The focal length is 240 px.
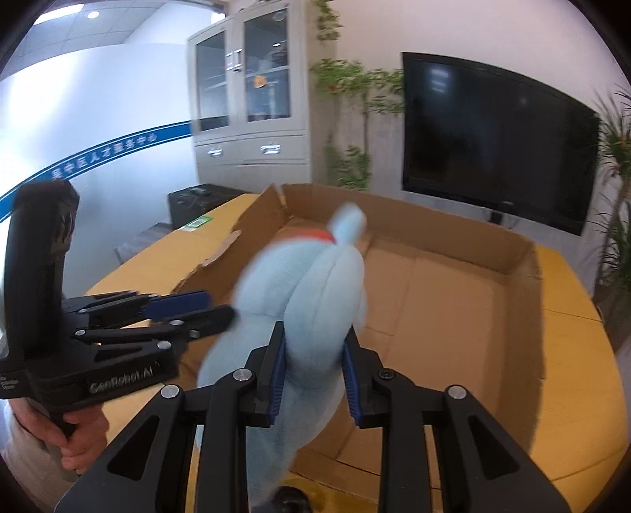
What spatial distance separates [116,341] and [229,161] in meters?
1.407

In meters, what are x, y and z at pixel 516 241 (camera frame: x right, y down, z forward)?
(0.301, -0.030, 0.265)

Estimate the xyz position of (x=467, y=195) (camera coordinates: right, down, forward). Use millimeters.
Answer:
(752, -322, 977)

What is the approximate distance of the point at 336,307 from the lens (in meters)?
0.111

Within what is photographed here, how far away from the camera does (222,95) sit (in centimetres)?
108.6

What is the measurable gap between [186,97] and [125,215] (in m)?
0.862

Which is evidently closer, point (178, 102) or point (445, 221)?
point (445, 221)

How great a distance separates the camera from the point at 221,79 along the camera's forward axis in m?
1.027

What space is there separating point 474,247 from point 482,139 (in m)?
0.896

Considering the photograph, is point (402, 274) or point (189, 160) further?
point (189, 160)

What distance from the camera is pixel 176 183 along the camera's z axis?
139.6cm

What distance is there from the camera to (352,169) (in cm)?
136.4

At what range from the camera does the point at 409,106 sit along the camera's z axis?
873 mm

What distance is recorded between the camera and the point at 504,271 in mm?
304

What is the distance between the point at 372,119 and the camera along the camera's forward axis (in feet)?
3.973

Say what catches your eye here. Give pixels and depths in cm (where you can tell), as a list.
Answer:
- yellow table (572, 355)
- box floor (434, 308): 30.7 cm
- grey cabinet (249, 99): 105.8 cm

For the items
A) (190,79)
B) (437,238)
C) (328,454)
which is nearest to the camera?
(328,454)

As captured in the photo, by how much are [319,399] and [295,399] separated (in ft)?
0.047
